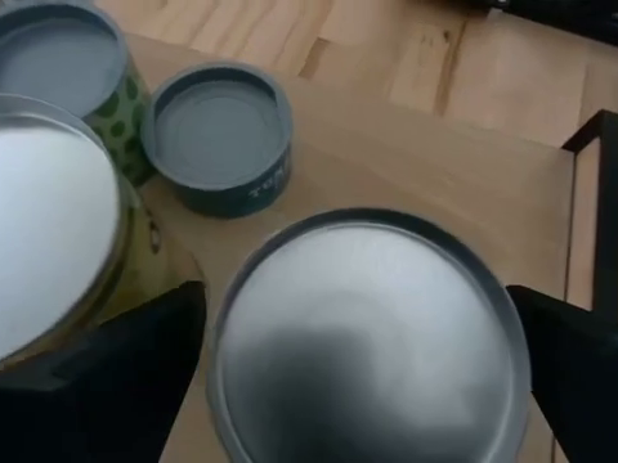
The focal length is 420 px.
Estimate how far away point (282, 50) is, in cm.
42.3
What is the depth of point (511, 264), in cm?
20.3
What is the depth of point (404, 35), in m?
0.44
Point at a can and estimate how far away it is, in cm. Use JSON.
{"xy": [44, 53], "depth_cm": 16.3}
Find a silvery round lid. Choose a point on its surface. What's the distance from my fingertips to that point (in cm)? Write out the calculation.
Where the fingertips would meet: at (364, 308), depth ≈ 11.0 cm
Silvery round lid: at (370, 367), depth ≈ 9.2 cm
Ahead = object depth − fingertip depth = 9.2 − 11.0 = -1.8 cm
Right of the fingertips ≈ 0.0 cm
Down from the fingertips ≈ 1.0 cm
Total distance = √(ahead² + right² + down²) = √((-1.8)² + 0.0² + 1.0²) = 2.1 cm
